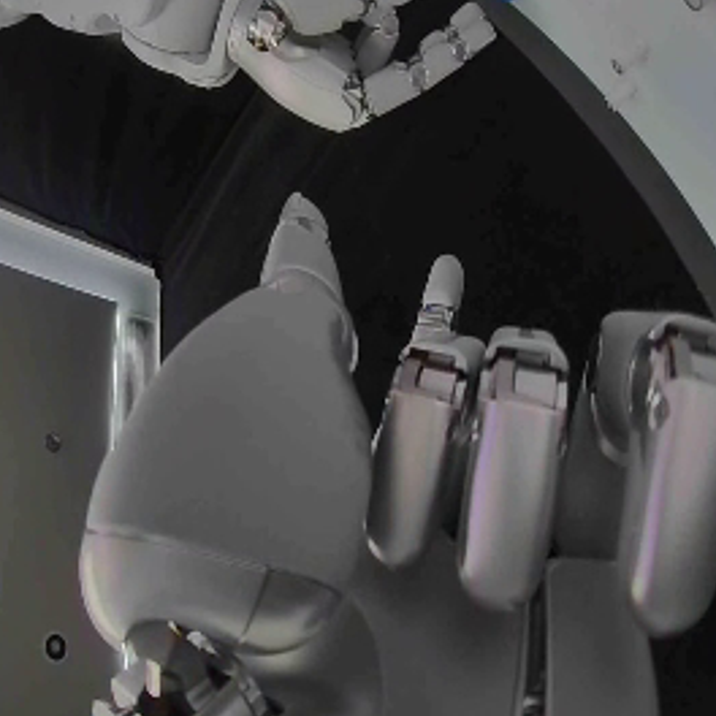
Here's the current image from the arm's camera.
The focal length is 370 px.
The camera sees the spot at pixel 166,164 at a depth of 49 inches.
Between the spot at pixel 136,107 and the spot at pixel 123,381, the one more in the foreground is the spot at pixel 136,107.
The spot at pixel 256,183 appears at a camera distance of 40 inches.
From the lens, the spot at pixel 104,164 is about 45 inches away.
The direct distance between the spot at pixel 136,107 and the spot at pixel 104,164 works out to 11 inches.
